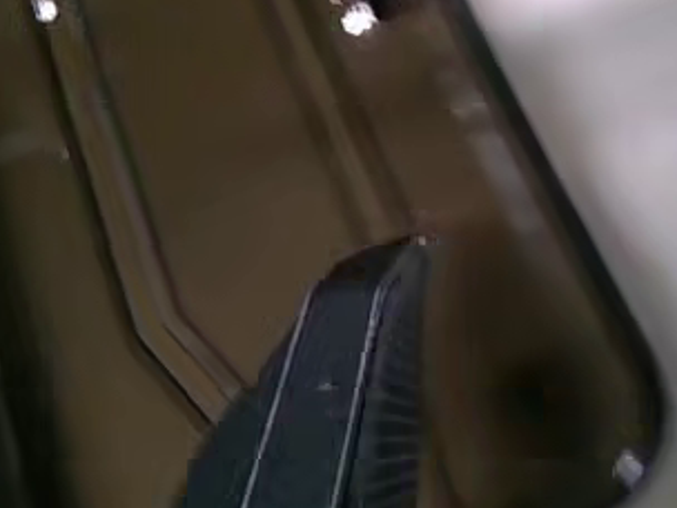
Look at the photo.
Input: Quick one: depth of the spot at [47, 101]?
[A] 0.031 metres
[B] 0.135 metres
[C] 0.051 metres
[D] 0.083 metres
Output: B
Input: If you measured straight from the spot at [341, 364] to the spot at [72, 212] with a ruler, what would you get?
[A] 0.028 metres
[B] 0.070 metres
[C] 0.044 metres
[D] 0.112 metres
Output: B
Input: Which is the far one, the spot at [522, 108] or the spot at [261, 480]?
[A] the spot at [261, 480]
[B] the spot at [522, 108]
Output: B
